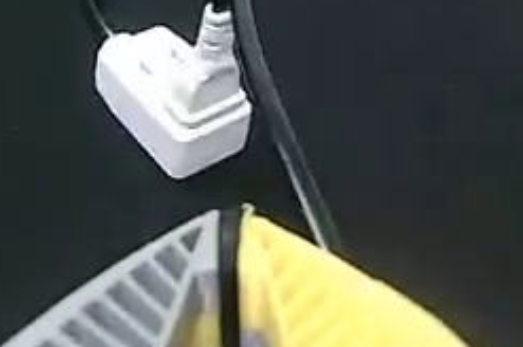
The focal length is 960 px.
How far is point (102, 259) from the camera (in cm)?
25.9
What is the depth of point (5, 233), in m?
0.259
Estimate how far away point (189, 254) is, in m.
0.120
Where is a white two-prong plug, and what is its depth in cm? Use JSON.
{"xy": [176, 96], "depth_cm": 27.4}
